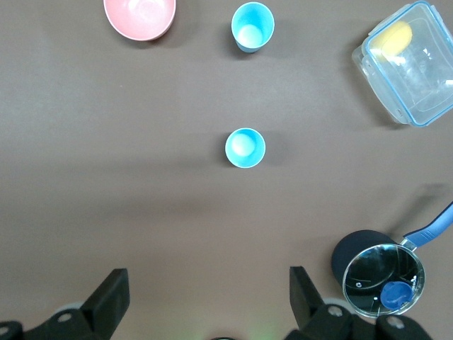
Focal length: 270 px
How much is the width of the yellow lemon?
around 2.1 in

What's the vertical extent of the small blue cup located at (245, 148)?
around 1.9 in

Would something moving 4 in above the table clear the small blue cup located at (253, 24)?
yes

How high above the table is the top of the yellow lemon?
around 2.3 in

